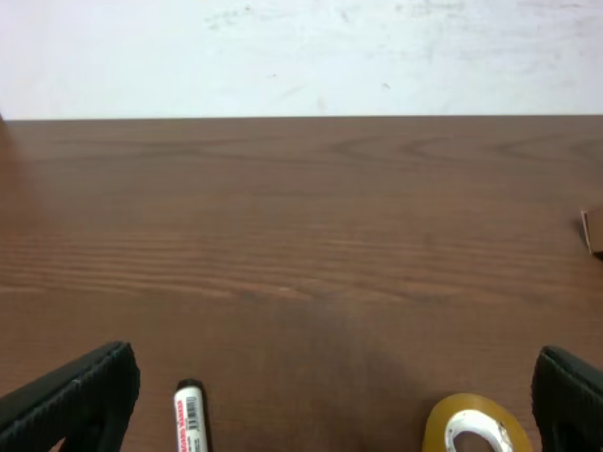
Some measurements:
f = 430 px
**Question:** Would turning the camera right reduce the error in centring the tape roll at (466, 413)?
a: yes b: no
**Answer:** a

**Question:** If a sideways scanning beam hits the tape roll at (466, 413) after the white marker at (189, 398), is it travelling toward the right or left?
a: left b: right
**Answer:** b

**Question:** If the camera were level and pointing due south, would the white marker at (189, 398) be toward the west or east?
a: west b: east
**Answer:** b

